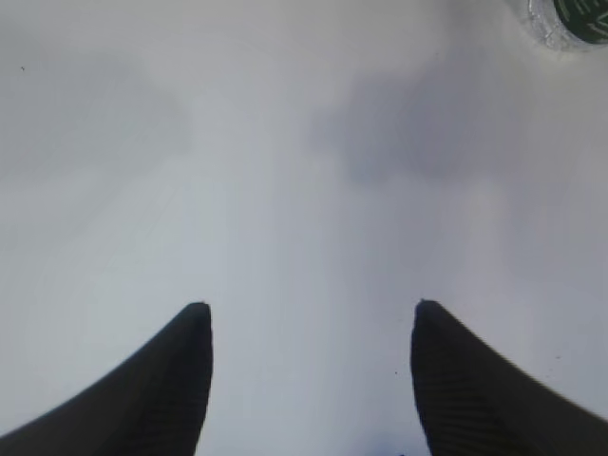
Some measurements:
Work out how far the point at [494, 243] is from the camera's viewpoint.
279 mm
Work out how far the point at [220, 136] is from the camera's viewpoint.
259 mm
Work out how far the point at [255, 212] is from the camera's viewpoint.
264 mm
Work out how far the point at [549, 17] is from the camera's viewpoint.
251 mm
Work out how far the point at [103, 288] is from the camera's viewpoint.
260 mm
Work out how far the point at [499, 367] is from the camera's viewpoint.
86 mm
